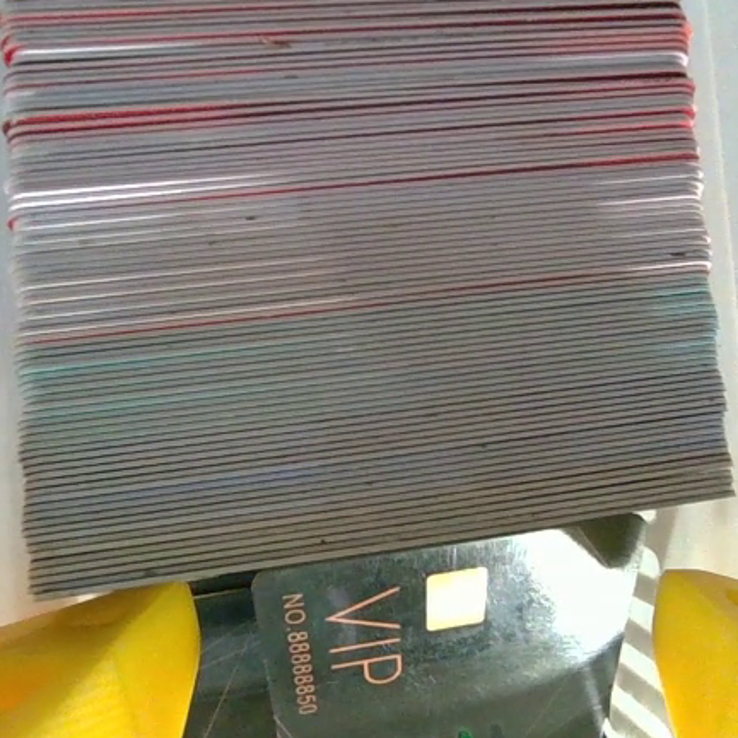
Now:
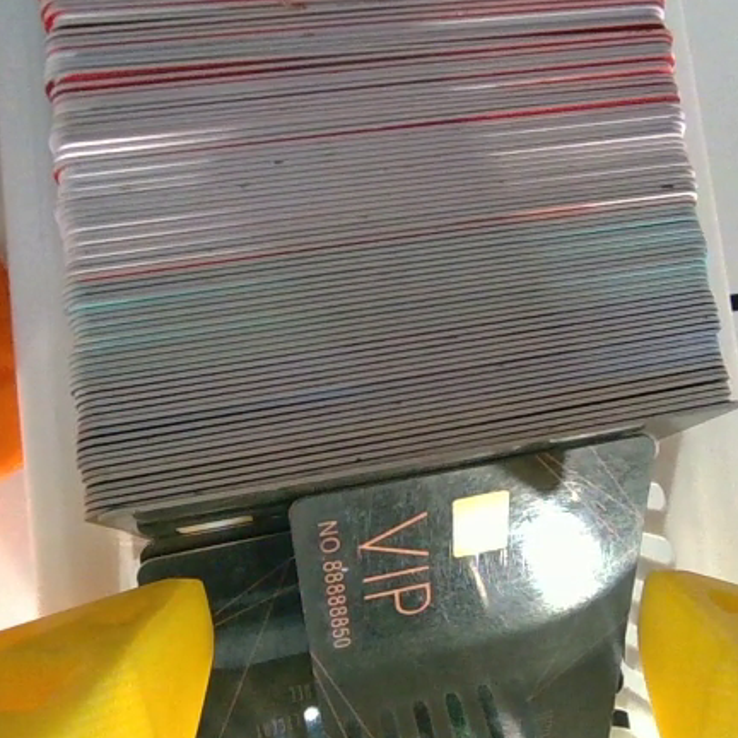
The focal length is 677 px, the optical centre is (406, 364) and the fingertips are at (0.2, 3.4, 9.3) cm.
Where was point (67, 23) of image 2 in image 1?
[26, 59]
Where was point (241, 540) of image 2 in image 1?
[207, 594]
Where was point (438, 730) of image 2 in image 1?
out of view
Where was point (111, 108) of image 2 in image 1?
[72, 154]
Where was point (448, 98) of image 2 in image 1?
[442, 150]
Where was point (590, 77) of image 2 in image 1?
[601, 130]
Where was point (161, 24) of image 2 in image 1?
[129, 62]
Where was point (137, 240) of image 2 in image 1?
[94, 299]
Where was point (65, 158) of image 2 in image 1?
[20, 207]
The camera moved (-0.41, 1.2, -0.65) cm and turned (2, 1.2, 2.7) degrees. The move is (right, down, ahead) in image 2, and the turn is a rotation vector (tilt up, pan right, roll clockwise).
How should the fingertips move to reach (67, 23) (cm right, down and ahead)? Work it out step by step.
Same point in image 1: (26, 59)
Lens distortion: small
With the camera's turn undone = (26, 59) rotated by (-2, -1.2, -2.7) degrees = (-1, 102)
Parallax in y = 102 - 23 = 79 px
Pixels from centre = 102 - 364 = -262 px
Depth = (focal length × move down - pixels from centre × move ahead) / parallax = (677 × 1.2 - (-262) × (-0.65)) / 79 = (812.4 - 170.3) / 79 = 642.1 / 79 = 8.1 cm
Right of the camera = (x - centre x) × depth / focal length = (67 - 406) × 8.1 / 677 = -4.1 cm
Down from the camera = (y - centre y) × depth / focal length = (23 - 364) × 8.1 / 677 = -4.1 cm
Offset = (right, down, depth) - fingertips = (-4.1, -4.1, 8.1) - (0.2, 3.4, 9.3) = (-4.3, -7.5, -1.2) cm
Between the fingers? no
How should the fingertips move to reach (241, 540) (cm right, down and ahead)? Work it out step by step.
Same point in image 1: (207, 594)
Lens distortion: small
With the camera's turn undone = (207, 594) rotated by (-2, -1.2, -2.7) degrees = (201, 632)
Parallax in y = 632 - 540 = 92 px
Pixels from centre = 632 - 364 = 268 px
Depth = (focal length × move down - pixels from centre × move ahead) / parallax = (677 × 1.2 - 268 × (-0.65)) / 92 = (812.4 - (-174.2)) / 92 = 986.6 / 92 = 10.7 cm
Right of the camera = (x - centre x) × depth / focal length = (241 - 406) × 10.7 / 677 = -2.6 cm
Down from the camera = (y - centre y) × depth / focal length = (540 - 364) × 10.7 / 677 = 2.8 cm
Offset = (right, down, depth) - fingertips = (-2.6, 2.8, 10.7) - (0.2, 3.4, 9.3) = (-2.8, -0.6, 1.4) cm
Between the fingers? no
